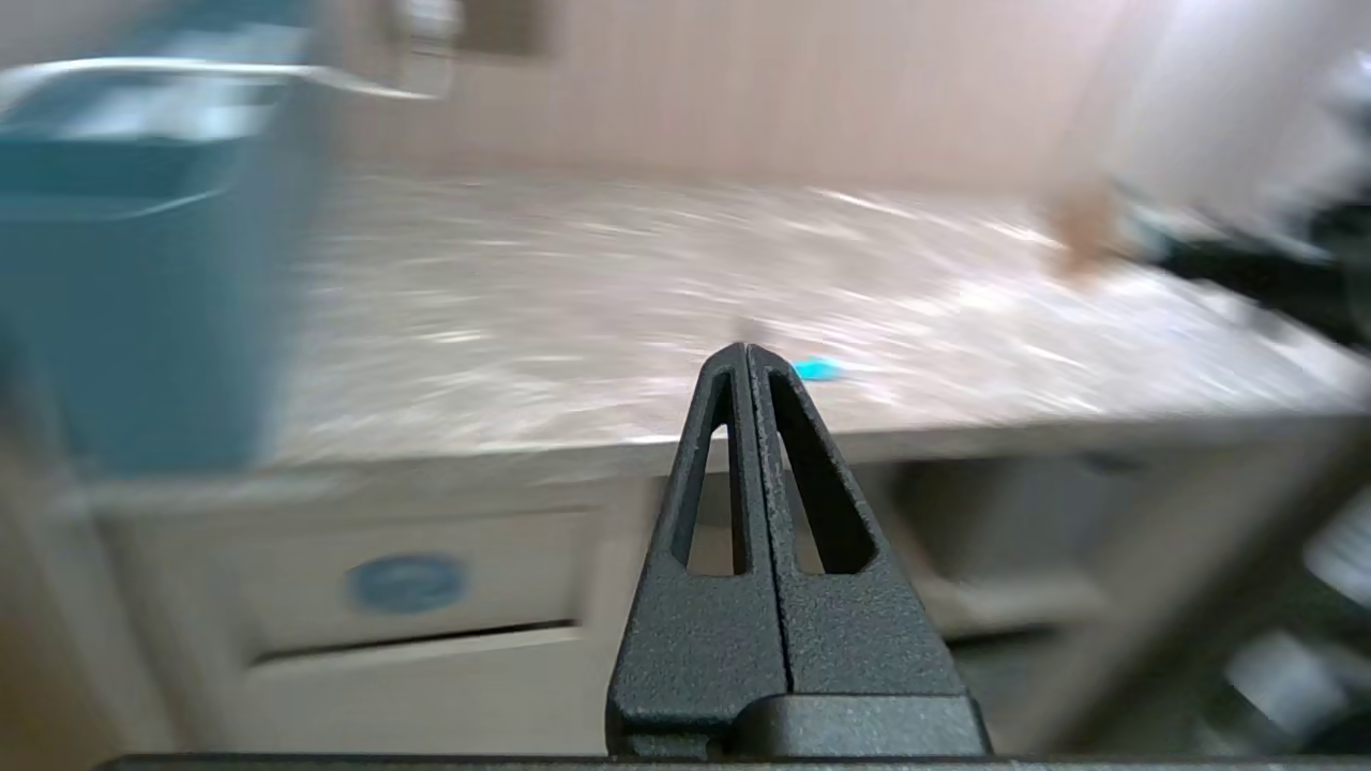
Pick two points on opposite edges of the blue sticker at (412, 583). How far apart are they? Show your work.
Actual span ~ 9.8 cm
Edge pixels: (349, 587), (464, 580)
Apparent span = sqrt((464 - 349)**2 + (587 - 580)**2) = 115 px
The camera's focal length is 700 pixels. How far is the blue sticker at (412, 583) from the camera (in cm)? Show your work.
Distance from the camera = focal length * actual span / apparent span = 700 * 9.8 / 115 = 59.7 cm
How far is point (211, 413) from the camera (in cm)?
39.6
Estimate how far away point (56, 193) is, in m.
0.377
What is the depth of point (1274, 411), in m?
0.679
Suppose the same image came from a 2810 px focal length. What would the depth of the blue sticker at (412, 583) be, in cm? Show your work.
Distance from the camera = focal length * actual span / apparent span = 2810 * 9.8 / 115 = 239.5 cm
